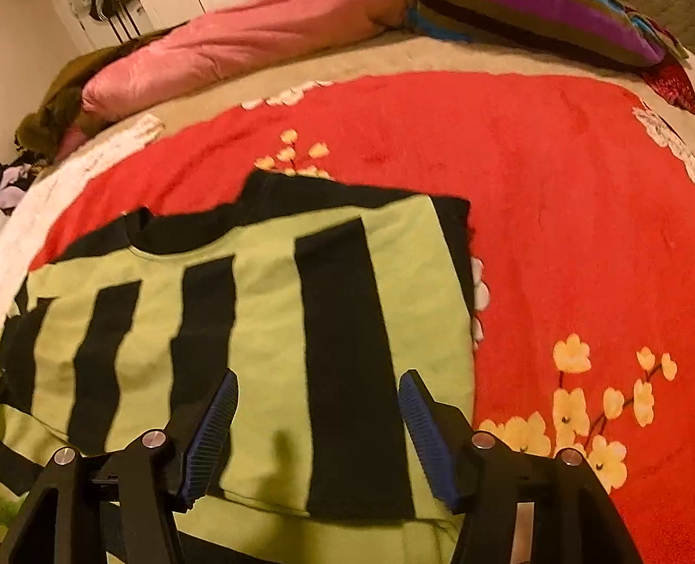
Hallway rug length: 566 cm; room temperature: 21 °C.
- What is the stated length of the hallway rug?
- 566 cm
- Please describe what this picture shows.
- The picture shows a green and black striped top laid out on a red blanket with yellow flowers, with two black gripper jaws in the foreground and bedding behind.
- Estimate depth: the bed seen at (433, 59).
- About 41.2 cm
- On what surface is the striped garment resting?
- The garment is resting on a bed covered with a red floral blanket.
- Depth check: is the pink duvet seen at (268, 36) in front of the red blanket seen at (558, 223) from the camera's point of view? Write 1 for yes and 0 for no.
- 0
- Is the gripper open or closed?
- The gripper is open.
